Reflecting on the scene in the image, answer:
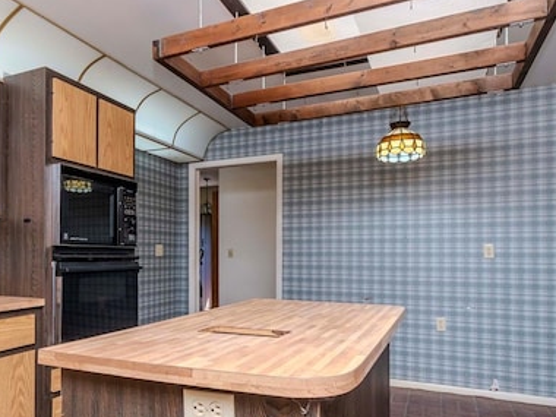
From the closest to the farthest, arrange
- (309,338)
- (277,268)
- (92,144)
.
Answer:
(309,338), (92,144), (277,268)

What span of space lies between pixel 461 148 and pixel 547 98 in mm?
702

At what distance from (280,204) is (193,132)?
1.18 meters

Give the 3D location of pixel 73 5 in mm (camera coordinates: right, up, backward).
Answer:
(-1157, 1144, -2398)

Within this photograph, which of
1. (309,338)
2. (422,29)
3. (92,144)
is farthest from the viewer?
(92,144)

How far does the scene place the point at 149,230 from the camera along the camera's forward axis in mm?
4413

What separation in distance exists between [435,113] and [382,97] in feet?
4.03

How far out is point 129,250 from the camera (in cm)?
305

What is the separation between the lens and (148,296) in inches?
171

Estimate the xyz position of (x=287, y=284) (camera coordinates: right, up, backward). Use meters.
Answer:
(0.08, -0.79, -4.50)

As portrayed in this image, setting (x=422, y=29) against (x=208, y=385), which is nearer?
(x=208, y=385)

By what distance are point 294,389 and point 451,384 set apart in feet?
11.6

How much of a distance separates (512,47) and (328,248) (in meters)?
2.34

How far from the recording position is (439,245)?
4049 millimetres

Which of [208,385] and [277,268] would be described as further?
[277,268]

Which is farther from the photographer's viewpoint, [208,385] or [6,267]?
[6,267]

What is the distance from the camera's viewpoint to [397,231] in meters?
4.17

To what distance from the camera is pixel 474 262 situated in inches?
156

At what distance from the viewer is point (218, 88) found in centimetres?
286

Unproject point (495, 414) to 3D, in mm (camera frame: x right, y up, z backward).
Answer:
(1587, -1541, -3398)

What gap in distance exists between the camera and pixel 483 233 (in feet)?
13.0

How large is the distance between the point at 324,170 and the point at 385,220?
2.51 feet

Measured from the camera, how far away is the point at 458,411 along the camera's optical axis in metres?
3.42
